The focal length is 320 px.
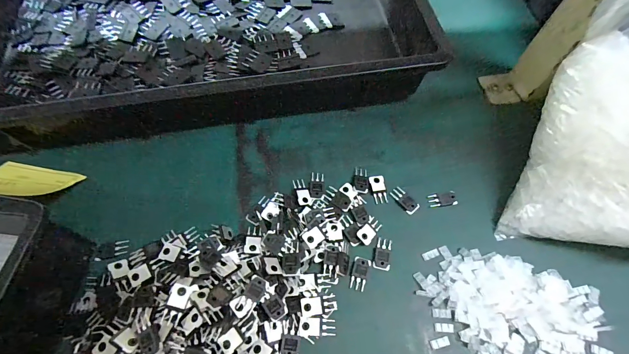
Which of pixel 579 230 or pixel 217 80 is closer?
pixel 579 230

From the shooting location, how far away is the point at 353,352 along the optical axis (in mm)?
276

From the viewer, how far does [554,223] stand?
0.297m

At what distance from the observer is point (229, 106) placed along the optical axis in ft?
1.270

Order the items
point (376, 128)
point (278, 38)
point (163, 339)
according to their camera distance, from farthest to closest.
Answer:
point (278, 38) > point (376, 128) > point (163, 339)

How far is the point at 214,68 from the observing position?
1.317ft

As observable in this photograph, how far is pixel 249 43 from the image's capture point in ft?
1.390

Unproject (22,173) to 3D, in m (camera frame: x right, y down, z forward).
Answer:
(-0.319, -0.004, 0.348)

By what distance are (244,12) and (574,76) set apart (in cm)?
40.2

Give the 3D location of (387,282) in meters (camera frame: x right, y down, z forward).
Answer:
(0.069, 0.099, 0.301)

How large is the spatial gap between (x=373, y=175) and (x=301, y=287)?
142 millimetres

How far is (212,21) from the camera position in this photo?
44.3 centimetres

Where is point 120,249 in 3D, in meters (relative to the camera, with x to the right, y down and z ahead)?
(-0.191, 0.071, 0.313)

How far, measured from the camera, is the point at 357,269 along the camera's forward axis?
0.303 m

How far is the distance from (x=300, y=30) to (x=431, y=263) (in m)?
0.346

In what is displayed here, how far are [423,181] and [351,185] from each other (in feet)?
0.268

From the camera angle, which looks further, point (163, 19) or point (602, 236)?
point (163, 19)

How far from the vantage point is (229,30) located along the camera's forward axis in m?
0.433

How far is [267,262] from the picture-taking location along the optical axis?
280 millimetres

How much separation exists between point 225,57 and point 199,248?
250 mm

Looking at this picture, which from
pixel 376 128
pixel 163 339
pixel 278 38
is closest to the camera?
pixel 163 339

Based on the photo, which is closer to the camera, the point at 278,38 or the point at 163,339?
the point at 163,339

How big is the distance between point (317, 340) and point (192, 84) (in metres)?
0.322
